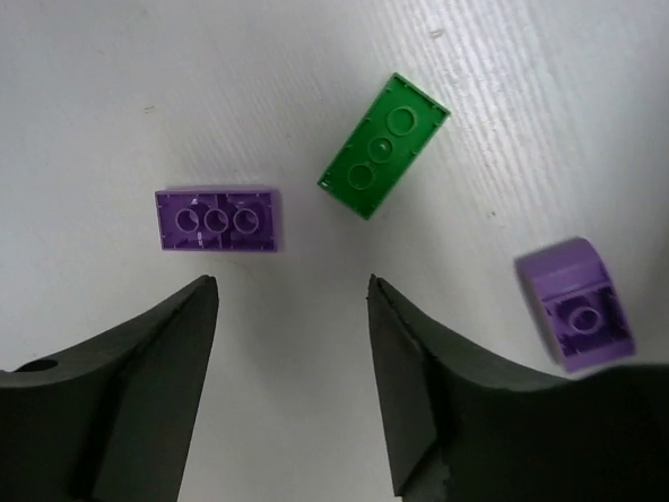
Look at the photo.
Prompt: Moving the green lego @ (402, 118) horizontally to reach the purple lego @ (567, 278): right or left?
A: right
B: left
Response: A: right

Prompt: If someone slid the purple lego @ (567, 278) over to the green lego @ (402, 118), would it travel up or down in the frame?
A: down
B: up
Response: B: up

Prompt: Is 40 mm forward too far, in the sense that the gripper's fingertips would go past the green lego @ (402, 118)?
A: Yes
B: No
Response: B: No

